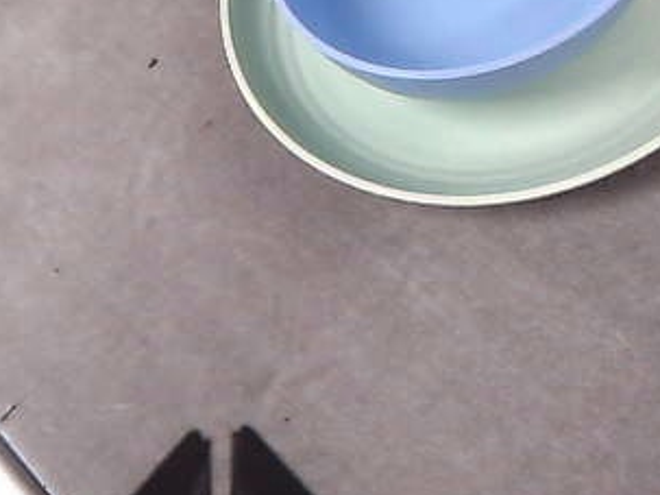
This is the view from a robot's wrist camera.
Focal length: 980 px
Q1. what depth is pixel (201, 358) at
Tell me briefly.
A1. From the viewpoint of this photo, pixel (201, 358) is 365 millimetres away.

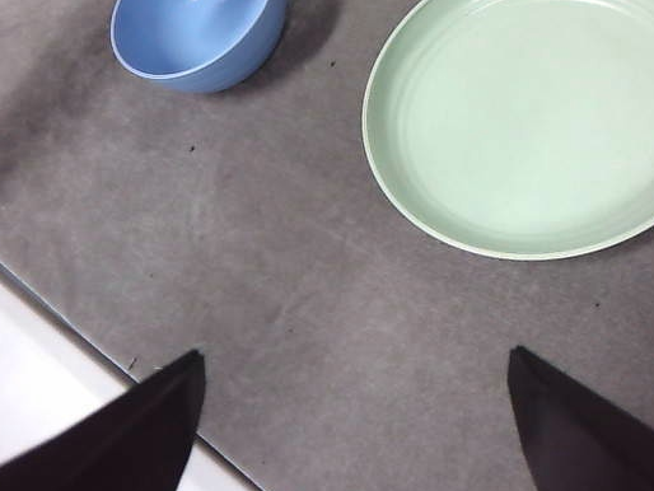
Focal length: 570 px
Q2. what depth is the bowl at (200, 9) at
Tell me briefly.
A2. From the viewpoint of this photo, the bowl at (200, 9) is 468 millimetres away.

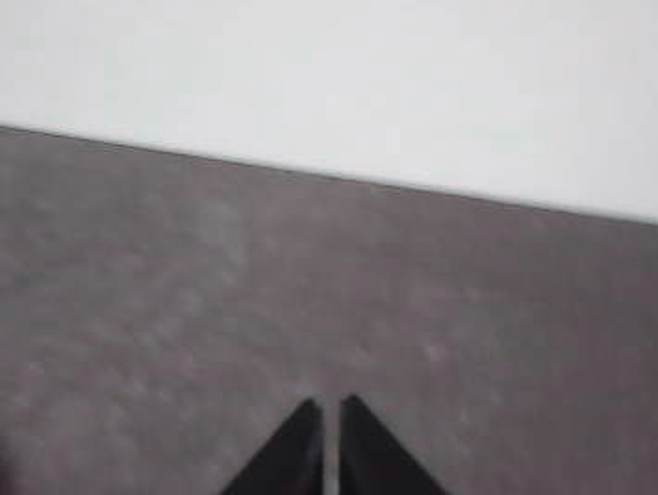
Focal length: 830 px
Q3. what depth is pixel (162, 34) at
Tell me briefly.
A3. From the viewpoint of this photo, pixel (162, 34) is 753 millimetres away.

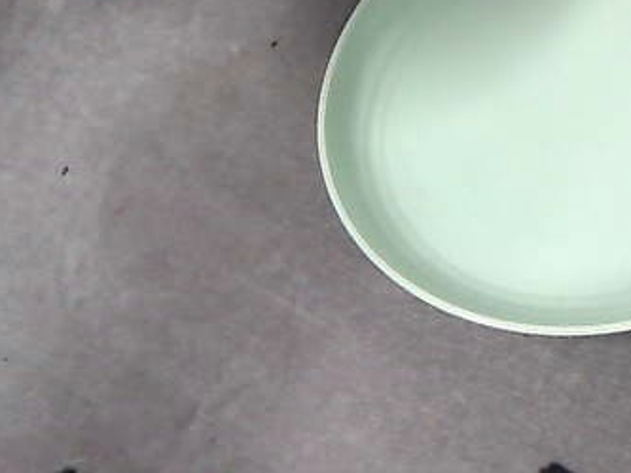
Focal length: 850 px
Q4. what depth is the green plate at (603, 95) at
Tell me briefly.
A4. From the viewpoint of this photo, the green plate at (603, 95) is 348 millimetres away.

